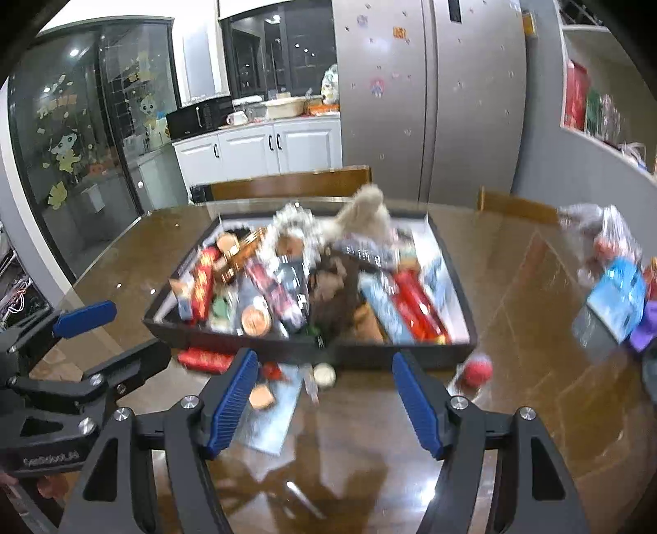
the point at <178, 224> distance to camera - 451 mm
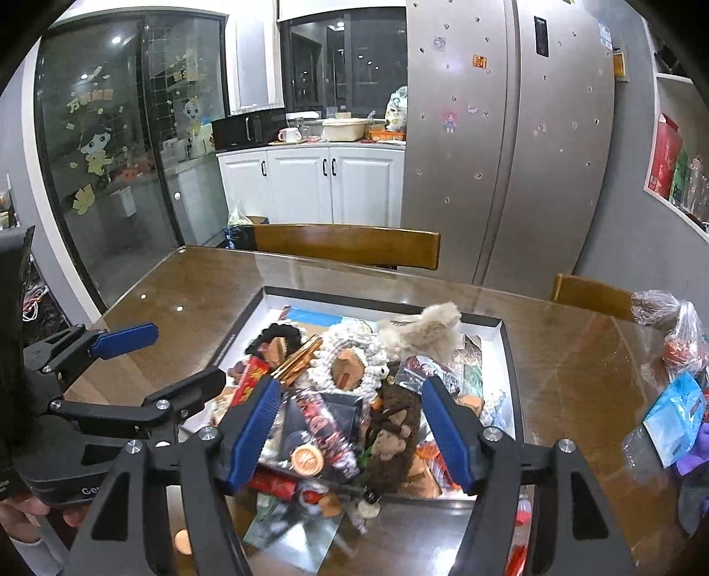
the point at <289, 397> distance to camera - 217 mm
